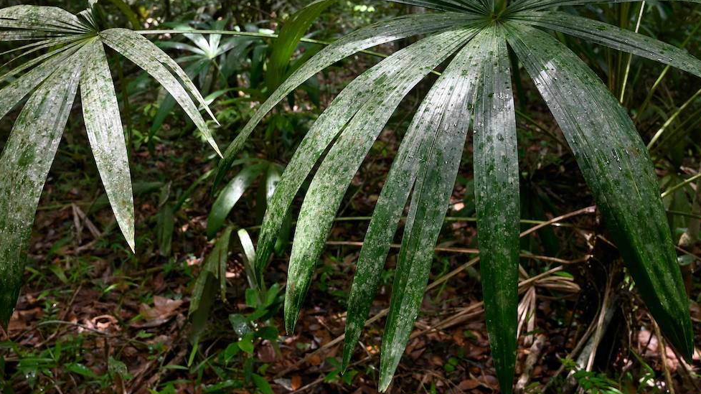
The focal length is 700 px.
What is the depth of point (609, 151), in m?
1.214
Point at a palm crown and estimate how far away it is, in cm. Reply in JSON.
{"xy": [495, 146], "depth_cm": 124.4}
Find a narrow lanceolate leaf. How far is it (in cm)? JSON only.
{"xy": [499, 203], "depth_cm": 118.1}
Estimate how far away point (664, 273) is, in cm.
115.5
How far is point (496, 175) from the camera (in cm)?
121.0
